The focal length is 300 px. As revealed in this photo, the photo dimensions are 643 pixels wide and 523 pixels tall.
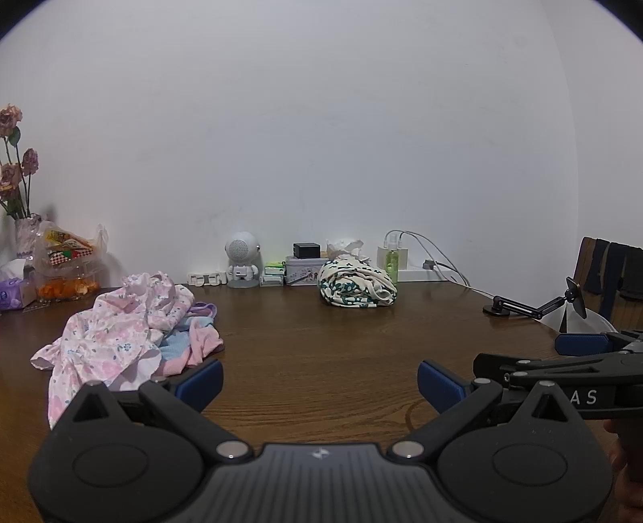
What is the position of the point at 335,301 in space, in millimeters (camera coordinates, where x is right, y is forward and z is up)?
(28, 565, -25)

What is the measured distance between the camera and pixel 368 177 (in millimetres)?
726

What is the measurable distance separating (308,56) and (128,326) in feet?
2.546

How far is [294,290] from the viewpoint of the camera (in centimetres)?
67.1

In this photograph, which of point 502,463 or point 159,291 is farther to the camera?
point 159,291

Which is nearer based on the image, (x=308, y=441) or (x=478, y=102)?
(x=308, y=441)

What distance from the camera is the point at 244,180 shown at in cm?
69.7

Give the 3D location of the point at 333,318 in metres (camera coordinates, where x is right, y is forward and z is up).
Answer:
(0.022, 0.507, -0.051)

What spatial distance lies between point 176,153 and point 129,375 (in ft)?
2.006

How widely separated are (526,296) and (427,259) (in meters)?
0.421

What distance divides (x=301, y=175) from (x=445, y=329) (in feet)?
1.662

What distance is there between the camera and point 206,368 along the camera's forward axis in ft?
0.404

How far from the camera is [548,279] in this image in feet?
2.691

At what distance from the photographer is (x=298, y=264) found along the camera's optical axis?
70.4 cm

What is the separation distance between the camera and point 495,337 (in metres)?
0.409

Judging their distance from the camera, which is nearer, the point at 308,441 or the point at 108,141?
the point at 308,441

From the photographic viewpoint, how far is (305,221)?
2.431 ft

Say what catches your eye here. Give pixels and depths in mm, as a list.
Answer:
- tin [306, 272]: 708 mm
- brown wooden table [322, 342]: 413 mm
- small robot-shaped speaker [241, 262]: 695 mm
- green spray bottle [392, 262]: 712 mm
